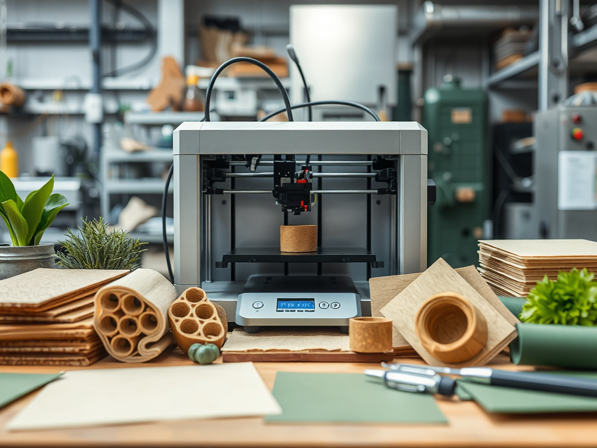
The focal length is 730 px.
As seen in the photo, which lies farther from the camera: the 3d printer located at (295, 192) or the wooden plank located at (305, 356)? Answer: It would be the 3d printer.
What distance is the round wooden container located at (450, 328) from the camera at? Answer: Looks like 39.8 inches.
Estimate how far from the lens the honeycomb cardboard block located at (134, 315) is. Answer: Roughly 38.6 inches.
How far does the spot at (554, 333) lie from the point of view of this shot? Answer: About 36.3 inches.
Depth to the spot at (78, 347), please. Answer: 38.1 inches or so.
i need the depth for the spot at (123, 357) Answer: 38.5 inches or so.
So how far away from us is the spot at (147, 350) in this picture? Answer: That's 38.6 inches.
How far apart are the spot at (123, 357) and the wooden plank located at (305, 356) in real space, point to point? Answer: ~9.7 inches
